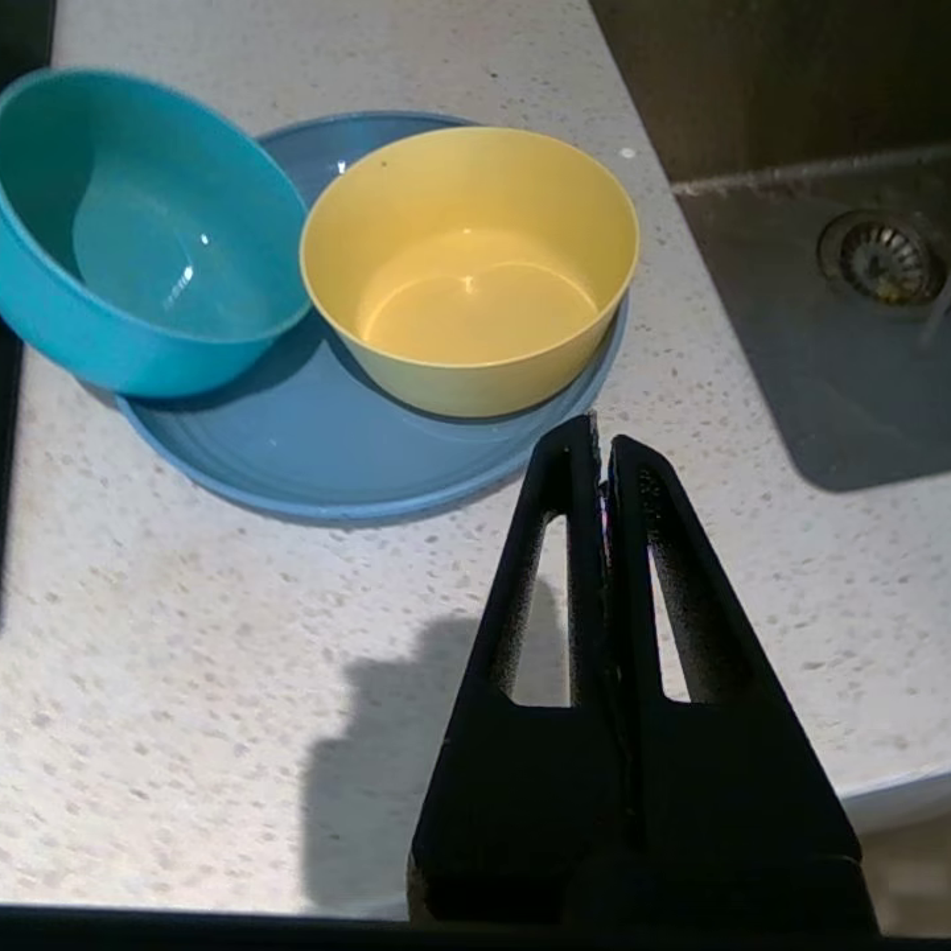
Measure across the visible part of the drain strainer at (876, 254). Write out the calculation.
Real size ~ 8.9 cm
Endpoints: (828, 226), (938, 289)
Size in the image = sqrt((938 - 828)**2 + (289 - 226)**2) = 127 px
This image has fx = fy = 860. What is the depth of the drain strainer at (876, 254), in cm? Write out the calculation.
Distance from the camera = focal length * real size / size in the image = 860 * 8.9 / 127 = 60.3 cm
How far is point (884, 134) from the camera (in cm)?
64.5
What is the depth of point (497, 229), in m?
0.345
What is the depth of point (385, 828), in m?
0.260
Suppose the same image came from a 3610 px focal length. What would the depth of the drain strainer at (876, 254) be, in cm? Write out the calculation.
Distance from the camera = focal length * real size / size in the image = 3610 * 8.9 / 127 = 253.0 cm
